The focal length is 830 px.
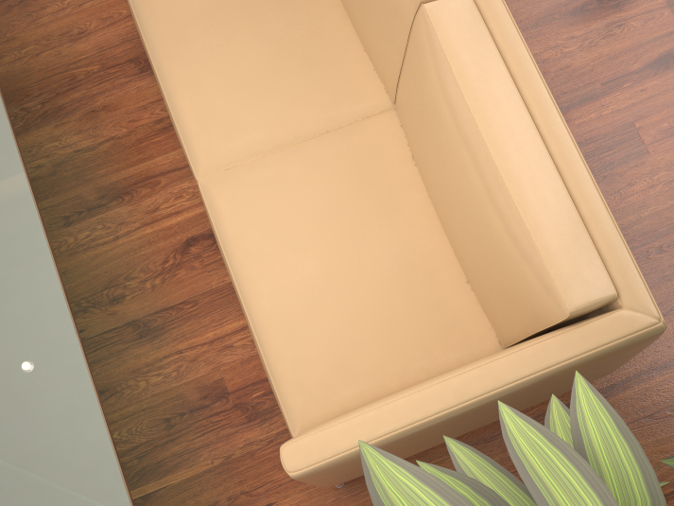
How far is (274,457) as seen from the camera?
2.48 meters

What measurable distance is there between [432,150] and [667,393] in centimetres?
108

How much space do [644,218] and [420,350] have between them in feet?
3.16

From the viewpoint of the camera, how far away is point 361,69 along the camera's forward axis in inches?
94.5

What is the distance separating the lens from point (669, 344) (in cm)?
248

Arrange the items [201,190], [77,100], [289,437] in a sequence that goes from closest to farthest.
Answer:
[201,190]
[289,437]
[77,100]

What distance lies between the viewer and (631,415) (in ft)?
7.95

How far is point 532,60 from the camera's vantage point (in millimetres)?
1929

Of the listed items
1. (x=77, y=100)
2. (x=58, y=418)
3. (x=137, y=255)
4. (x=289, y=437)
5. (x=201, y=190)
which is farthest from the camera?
(x=77, y=100)

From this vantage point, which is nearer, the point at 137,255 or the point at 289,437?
the point at 289,437

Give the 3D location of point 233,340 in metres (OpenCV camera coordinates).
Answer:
(-0.32, 0.27, 2.61)

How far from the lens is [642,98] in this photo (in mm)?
2731

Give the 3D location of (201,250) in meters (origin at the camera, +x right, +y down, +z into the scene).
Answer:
(-0.43, -0.01, 2.70)

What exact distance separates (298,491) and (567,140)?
129 centimetres

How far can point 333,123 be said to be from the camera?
2.36 m

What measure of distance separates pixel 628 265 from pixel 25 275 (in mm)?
1442

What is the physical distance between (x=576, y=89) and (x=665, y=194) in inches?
17.9

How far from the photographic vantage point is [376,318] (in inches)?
84.8

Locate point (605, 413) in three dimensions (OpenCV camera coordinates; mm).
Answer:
(242, 144, 732)

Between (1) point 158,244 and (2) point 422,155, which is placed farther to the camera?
(1) point 158,244

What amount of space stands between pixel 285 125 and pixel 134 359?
0.88 m

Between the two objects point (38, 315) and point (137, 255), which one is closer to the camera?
point (38, 315)

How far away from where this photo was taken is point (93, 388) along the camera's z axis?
6.62 feet
